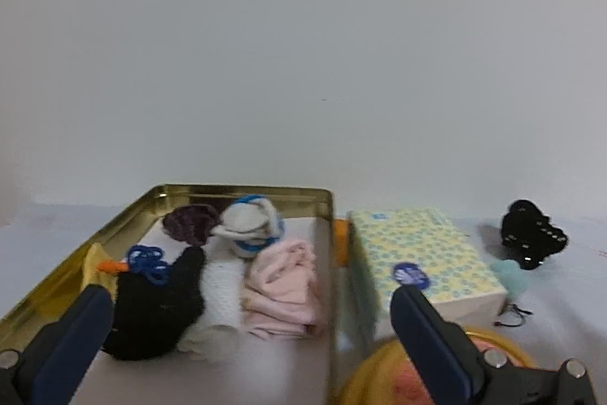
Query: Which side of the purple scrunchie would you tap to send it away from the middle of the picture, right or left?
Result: right
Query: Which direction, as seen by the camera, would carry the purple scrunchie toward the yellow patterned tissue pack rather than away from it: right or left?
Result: right
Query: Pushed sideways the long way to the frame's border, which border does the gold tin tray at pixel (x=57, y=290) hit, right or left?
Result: right
